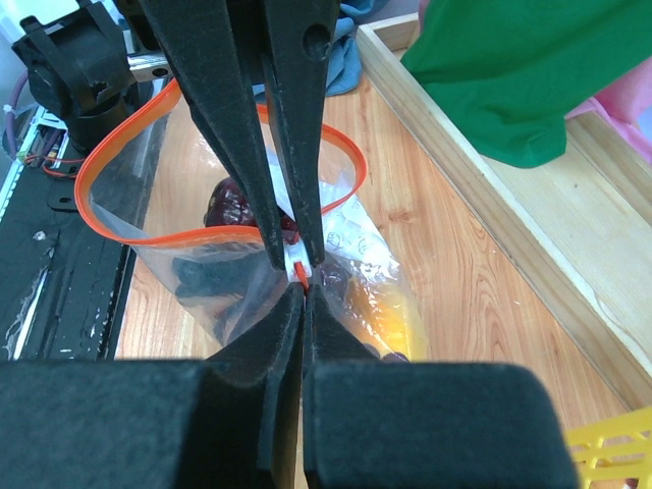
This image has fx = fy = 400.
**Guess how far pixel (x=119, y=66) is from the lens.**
34.6 centimetres

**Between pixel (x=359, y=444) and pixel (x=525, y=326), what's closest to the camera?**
Pixel (x=359, y=444)

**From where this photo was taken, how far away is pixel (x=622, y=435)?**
25.1 centimetres

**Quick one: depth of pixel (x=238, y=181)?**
13.2 centimetres

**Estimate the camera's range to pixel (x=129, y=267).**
39.0 centimetres

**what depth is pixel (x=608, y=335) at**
38.9 centimetres

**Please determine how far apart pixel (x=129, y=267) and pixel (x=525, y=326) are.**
41.9 centimetres

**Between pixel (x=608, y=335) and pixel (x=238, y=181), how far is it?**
42.0 centimetres

